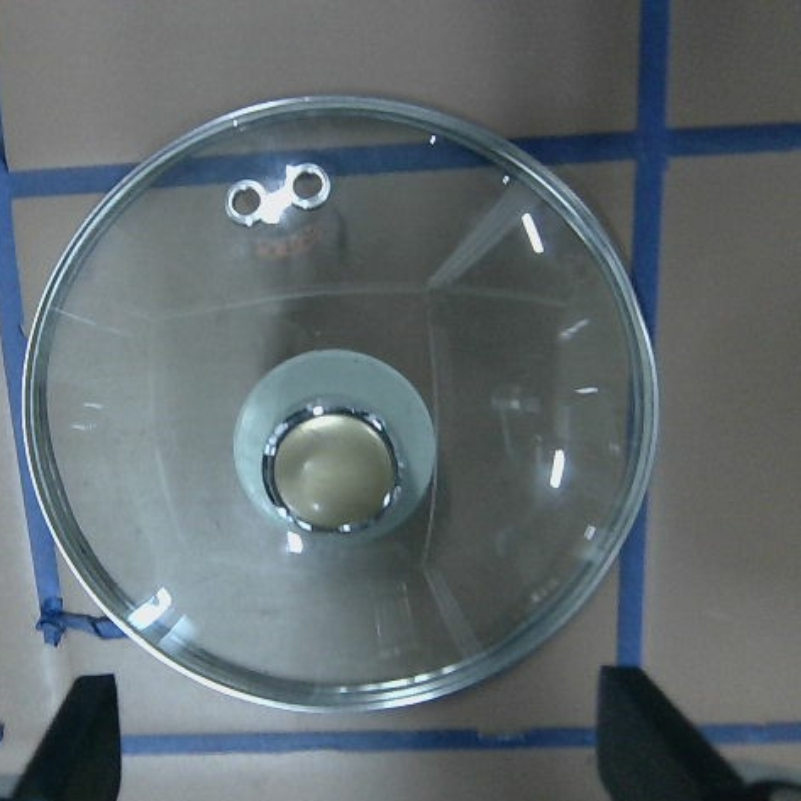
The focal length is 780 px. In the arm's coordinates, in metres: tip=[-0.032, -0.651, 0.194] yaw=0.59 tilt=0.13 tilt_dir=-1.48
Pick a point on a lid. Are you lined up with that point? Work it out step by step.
Lid: pixel (393, 356)
Where the gripper would land: (345, 449)
Offset right in the image ≈ 0.020 m
Offset up in the image ≈ 0.041 m
Image right, in the arm's axes = (cos(yaw), sin(yaw)) = (cos(0.59), sin(0.59)) = (0.831, 0.556)
Image up, in the arm's axes = (-sin(yaw), cos(yaw)) = (-0.556, 0.831)
Move = offset right × image right + offset up × image up = 0.020 × (0.831, 0.556) + 0.041 × (-0.556, 0.831) = (-0.006, 0.045) m
New position = tip + move = (-0.032, -0.651) + (-0.006, 0.045) = (-0.038, -0.606) m
Length of the move = √((-0.006)² + 0.045²) = 0.045 m
Lined up (within 0.02 m)? 0.045 ≥ 0.02, so no
